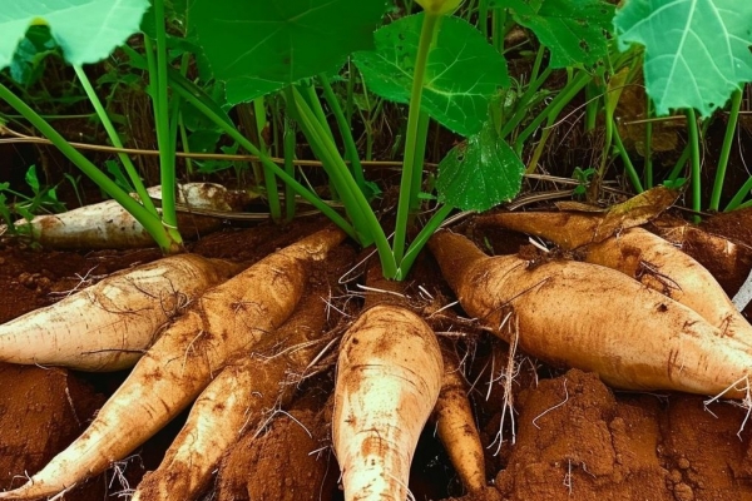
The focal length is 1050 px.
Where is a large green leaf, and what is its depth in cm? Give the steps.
Pixel: (445, 70)
Edges: (355, 53), (508, 85)
Span in pixels = √((508 − 355)² + (85 − 53)²) = 156 px
True span ≈ 12.8 cm
Distance = focal length × true span ÷ span in pixels = 1050 × 12.8 ÷ 156 = 86.2 cm
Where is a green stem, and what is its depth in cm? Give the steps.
Pixel: (412, 133)
Edges: (387, 276), (430, 13)
Span in pixels = √((430 − 387)² + (276 − 13)²) = 266 px
True span ≈ 20.5 cm
Distance = focal length × true span ÷ span in pixels = 1050 × 20.5 ÷ 266 = 80.9 cm
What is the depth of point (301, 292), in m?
0.981
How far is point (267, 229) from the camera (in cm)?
108.8
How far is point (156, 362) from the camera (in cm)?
87.5
